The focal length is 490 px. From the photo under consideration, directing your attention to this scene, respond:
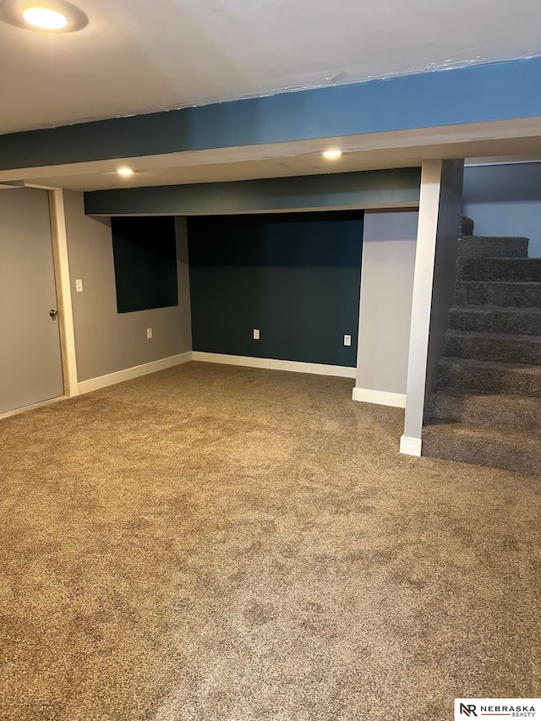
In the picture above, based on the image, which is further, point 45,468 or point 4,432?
point 4,432

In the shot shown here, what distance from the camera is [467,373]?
12.3ft

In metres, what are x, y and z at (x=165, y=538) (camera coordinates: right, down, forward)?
(-0.53, 0.90, 2.46)

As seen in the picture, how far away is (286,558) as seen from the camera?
91.4 inches

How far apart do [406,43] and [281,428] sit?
2964 millimetres

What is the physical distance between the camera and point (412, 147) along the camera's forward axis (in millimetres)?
2465

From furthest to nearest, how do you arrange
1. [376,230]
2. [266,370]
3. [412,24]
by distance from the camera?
[266,370], [376,230], [412,24]

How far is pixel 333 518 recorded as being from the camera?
2.67 meters

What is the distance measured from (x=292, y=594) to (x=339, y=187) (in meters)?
2.81

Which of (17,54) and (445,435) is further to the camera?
(445,435)

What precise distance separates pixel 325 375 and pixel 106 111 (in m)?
3.92

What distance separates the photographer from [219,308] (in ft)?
20.3

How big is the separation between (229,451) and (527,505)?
1.93 m

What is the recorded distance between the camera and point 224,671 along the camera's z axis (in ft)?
5.56

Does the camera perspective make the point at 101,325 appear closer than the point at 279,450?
No

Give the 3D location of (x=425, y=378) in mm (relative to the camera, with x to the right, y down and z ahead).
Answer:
(1080, 124, 3385)

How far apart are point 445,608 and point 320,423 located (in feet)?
7.16

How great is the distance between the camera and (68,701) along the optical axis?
1577 mm

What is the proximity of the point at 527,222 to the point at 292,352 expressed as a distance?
287 centimetres

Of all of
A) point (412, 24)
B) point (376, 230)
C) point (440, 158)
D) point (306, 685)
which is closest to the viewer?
point (412, 24)

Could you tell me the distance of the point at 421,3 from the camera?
1.26 meters

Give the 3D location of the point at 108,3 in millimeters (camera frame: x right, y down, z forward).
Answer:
(-423, -933, 1271)

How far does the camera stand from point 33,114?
2.27m
